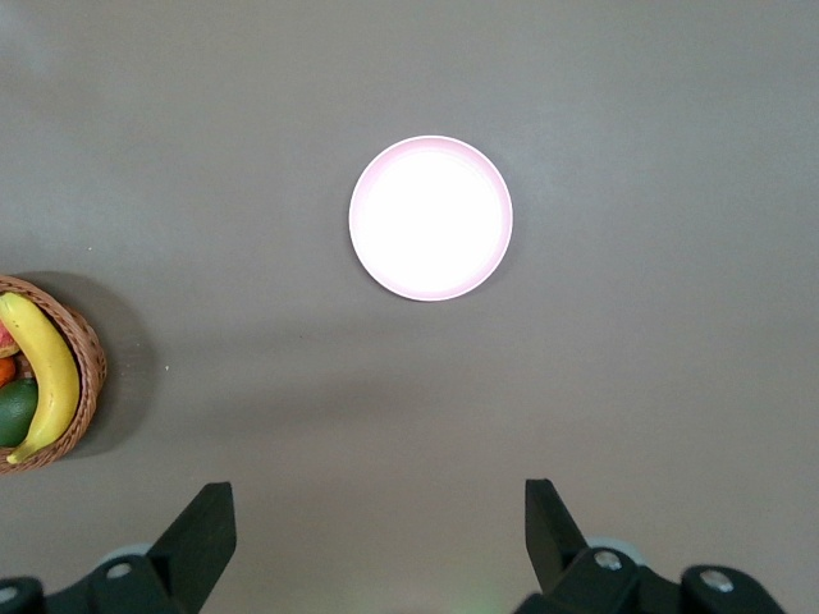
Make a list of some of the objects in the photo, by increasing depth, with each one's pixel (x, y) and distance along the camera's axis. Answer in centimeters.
- yellow banana: [54, 367]; 57.7 cm
- brown wicker basket: [83, 343]; 58.1 cm
- red apple: [8, 346]; 58.4 cm
- green avocado: [18, 398]; 59.2 cm
- pink plate: [431, 216]; 60.6 cm
- orange fruit: [8, 367]; 61.0 cm

